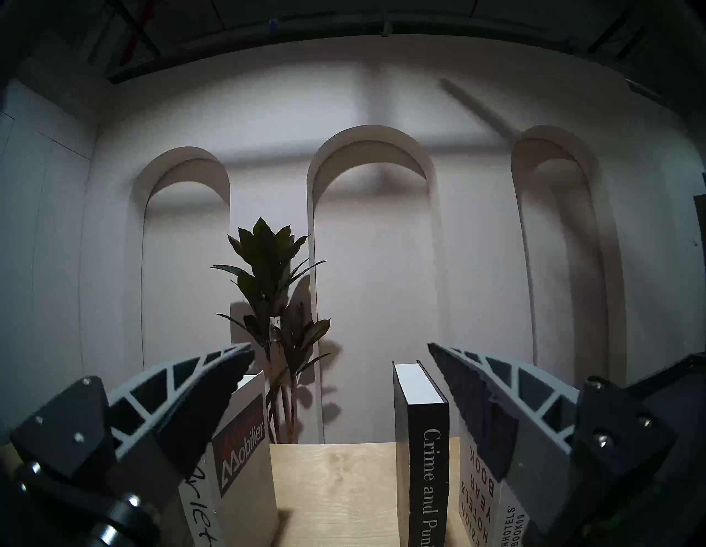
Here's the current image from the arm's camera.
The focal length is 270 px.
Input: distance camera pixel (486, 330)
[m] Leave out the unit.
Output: 1.48
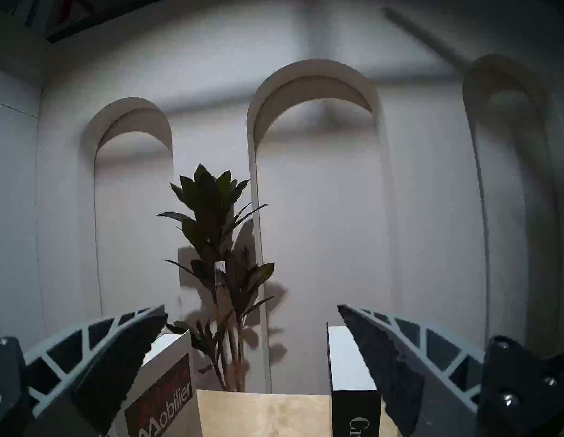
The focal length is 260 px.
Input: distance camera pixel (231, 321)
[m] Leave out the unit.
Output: 1.46
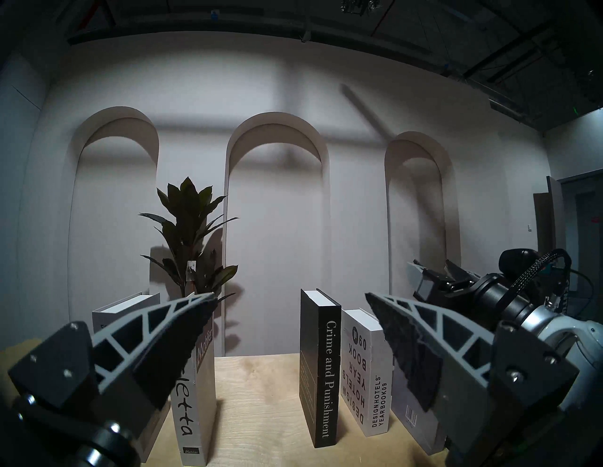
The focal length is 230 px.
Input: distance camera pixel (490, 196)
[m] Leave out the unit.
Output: 2.10
